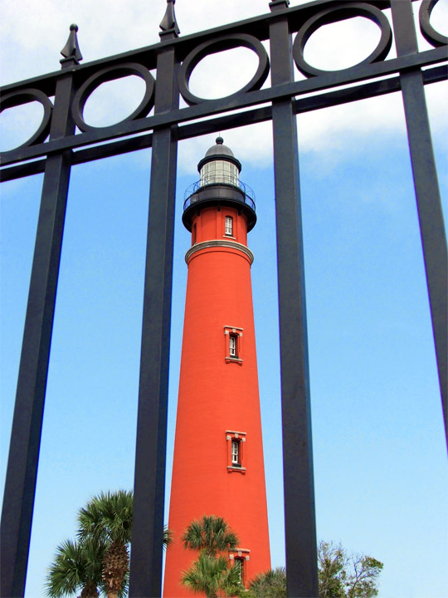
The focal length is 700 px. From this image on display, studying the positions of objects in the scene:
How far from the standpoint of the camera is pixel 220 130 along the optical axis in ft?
12.9

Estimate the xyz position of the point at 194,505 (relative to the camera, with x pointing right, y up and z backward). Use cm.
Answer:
(-98, -688, -2344)

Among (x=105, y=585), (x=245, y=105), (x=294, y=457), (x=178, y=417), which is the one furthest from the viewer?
(x=178, y=417)

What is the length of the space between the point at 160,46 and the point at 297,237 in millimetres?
1554

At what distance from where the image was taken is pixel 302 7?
3941mm

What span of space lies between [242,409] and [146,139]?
2164 cm

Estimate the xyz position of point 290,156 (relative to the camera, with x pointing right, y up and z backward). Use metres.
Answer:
(0.35, 0.75, -3.71)

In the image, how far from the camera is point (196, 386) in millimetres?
25438

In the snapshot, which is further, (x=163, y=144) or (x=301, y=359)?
(x=163, y=144)

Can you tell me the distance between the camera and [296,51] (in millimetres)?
3910

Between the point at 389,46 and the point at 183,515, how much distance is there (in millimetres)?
21594

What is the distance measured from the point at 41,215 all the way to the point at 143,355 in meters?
1.16

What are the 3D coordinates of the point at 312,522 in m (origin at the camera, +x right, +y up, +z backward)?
(0.37, -0.94, -2.95)

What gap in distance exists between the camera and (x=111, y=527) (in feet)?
45.5

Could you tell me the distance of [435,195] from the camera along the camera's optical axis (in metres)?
3.35

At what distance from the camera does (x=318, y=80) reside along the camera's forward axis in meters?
3.75

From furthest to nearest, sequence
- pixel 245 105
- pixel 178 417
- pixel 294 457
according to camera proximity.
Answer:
1. pixel 178 417
2. pixel 245 105
3. pixel 294 457

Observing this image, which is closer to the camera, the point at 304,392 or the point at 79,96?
the point at 304,392

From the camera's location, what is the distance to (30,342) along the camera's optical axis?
12.1 ft

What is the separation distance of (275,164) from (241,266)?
24.6 metres

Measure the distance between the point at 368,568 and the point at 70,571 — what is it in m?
12.4

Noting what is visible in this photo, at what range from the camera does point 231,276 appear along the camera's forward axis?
27.5 meters

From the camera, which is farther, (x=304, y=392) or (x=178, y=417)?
(x=178, y=417)
